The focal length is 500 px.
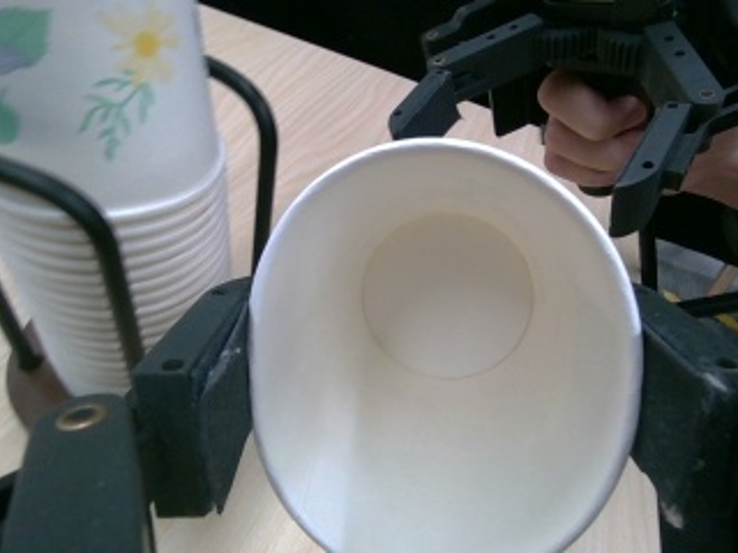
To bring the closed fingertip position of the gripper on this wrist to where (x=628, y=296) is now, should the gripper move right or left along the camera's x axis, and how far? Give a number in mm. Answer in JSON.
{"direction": "right", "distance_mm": 25}

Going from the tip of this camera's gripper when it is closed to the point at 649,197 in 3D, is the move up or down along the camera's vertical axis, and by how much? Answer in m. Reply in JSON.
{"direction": "up", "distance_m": 0.031}

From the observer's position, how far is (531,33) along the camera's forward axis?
0.656 feet

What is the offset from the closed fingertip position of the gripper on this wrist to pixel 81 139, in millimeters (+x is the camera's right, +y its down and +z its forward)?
(-80, -41, 8)

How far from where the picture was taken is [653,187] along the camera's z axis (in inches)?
5.60

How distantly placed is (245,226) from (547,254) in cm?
25.1

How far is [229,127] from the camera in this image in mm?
391

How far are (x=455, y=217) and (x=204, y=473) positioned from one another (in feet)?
0.20

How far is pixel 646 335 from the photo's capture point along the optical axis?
6.7 centimetres

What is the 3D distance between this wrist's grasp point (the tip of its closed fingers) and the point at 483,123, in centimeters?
42.4

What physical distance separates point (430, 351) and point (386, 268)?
2.0cm

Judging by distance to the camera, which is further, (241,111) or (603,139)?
(241,111)

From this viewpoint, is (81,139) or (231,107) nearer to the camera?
(81,139)

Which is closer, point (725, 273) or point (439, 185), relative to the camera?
point (439, 185)

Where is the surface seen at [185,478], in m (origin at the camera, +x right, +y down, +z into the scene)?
(-0.024, 0.026, 0.065)

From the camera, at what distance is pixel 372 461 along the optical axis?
8.8cm

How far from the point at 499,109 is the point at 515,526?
19.8 centimetres

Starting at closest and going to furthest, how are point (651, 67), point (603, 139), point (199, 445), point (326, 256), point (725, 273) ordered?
point (199, 445) → point (326, 256) → point (651, 67) → point (603, 139) → point (725, 273)

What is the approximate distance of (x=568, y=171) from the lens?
0.25 meters

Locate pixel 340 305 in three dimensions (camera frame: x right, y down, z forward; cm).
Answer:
(-0.6, 0.6, 9.8)

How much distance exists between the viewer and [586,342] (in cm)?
7.9

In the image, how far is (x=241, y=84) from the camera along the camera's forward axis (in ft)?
0.54

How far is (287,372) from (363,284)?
0.03 metres

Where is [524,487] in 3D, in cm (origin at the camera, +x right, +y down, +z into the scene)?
(2.5, 3.4, 8.1)

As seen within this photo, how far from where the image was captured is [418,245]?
98 millimetres

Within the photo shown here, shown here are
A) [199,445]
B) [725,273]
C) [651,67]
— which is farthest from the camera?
[725,273]

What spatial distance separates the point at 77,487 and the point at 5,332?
178mm
